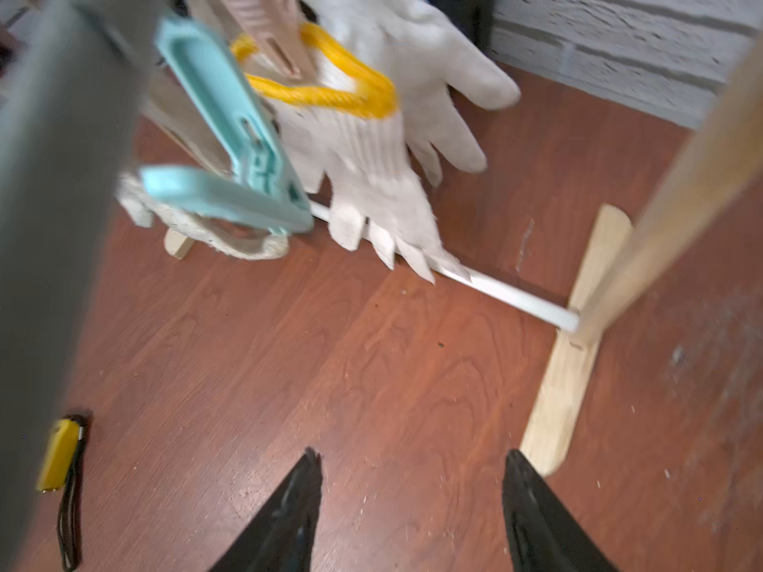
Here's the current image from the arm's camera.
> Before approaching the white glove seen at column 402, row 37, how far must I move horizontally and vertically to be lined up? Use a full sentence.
To line the gripper up with the white glove seen at column 402, row 37, it should move 0.3 in left and 4.7 in up.
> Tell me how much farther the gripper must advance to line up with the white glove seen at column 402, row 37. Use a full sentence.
Counting only the direction the gripper points, the white glove seen at column 402, row 37 is ahead of the jaw tips by 5.4 in.
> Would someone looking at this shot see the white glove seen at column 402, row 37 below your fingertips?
No.
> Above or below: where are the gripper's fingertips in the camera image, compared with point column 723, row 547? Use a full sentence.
In the camera image, the gripper's fingertips are above point column 723, row 547.
